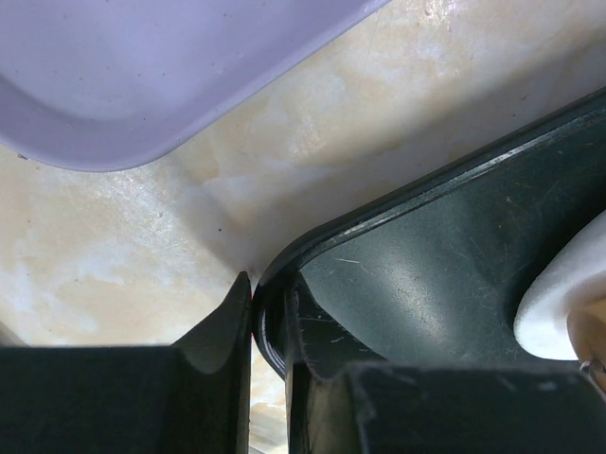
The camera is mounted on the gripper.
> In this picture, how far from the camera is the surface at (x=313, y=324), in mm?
approximately 100 mm
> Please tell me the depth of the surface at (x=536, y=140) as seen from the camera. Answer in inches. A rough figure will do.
approximately 5 in
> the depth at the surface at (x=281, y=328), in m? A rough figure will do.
approximately 0.16 m
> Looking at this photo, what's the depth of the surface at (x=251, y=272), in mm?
approximately 150 mm
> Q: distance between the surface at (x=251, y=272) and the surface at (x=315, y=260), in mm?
approximately 24 mm
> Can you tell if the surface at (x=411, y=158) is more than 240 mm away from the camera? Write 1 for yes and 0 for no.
0
